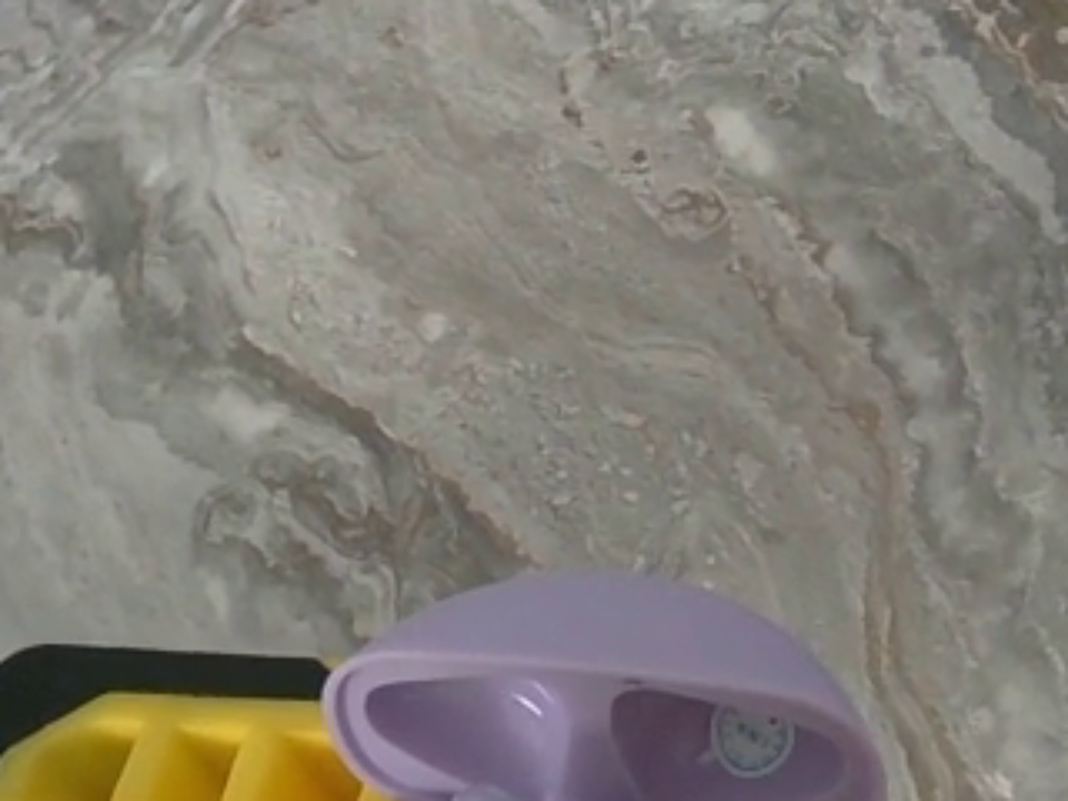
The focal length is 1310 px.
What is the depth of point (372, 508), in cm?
41.5
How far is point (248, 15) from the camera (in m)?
0.532
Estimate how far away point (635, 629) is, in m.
0.106
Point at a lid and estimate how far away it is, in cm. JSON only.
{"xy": [625, 699], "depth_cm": 10.6}
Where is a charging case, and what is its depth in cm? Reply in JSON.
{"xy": [692, 759], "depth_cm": 10.7}
